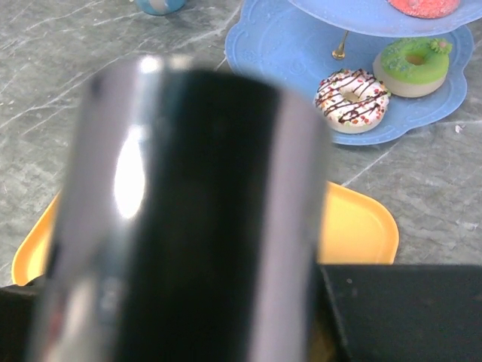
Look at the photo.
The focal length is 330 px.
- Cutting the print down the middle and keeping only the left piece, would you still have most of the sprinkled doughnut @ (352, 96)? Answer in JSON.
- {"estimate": "no"}
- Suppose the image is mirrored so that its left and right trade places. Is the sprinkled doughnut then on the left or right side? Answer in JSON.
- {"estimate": "left"}
